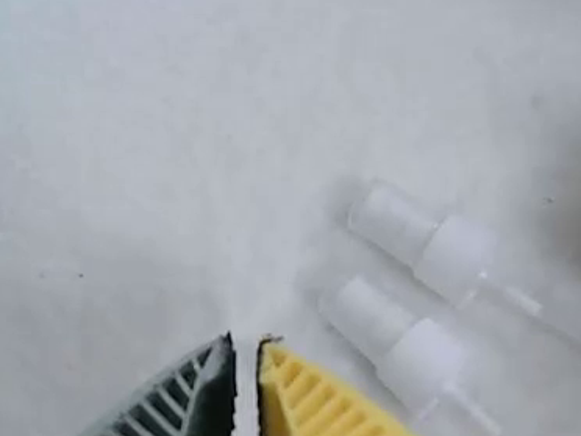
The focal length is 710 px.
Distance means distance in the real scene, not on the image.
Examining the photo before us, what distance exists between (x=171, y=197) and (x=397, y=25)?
0.296 ft

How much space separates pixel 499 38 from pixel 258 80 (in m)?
0.076

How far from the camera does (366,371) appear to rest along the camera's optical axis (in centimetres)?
18.5

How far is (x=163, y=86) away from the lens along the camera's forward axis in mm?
217

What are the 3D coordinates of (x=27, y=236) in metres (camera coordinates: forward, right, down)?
(0.198, -0.074, 0.005)

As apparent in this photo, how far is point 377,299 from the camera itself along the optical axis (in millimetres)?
192

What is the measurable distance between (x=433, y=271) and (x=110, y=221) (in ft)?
0.300

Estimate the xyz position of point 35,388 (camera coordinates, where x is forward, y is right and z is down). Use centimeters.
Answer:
(18.3, -6.7, 4.4)

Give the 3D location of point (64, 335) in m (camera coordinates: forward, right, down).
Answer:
(0.188, -0.060, 0.031)

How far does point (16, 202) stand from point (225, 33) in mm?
82

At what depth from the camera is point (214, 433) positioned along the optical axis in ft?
0.395

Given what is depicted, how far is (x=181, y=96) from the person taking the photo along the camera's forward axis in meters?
0.216

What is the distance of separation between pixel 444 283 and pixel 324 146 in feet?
0.173

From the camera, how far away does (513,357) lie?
7.43 inches

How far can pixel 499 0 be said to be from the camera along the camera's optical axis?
230 millimetres

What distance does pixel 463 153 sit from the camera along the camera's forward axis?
0.210 metres

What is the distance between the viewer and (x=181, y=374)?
0.126m

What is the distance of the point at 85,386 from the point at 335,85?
4.47 inches
